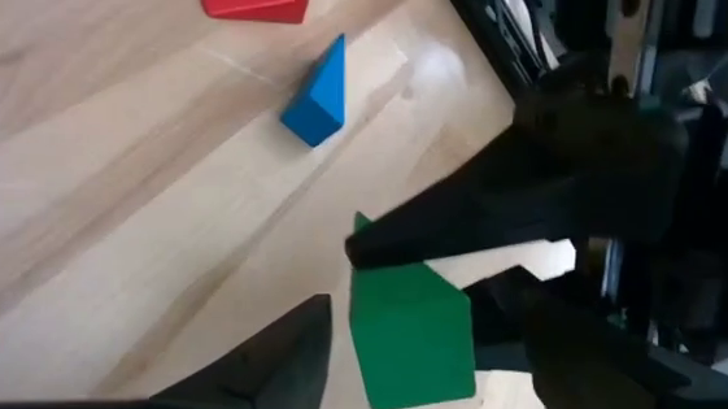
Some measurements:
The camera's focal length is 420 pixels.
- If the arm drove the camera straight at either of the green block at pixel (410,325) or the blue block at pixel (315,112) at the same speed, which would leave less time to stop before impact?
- The green block.
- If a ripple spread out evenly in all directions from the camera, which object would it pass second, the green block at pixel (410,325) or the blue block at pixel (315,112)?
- The blue block.
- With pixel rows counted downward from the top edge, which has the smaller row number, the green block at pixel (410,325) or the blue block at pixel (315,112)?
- The blue block.
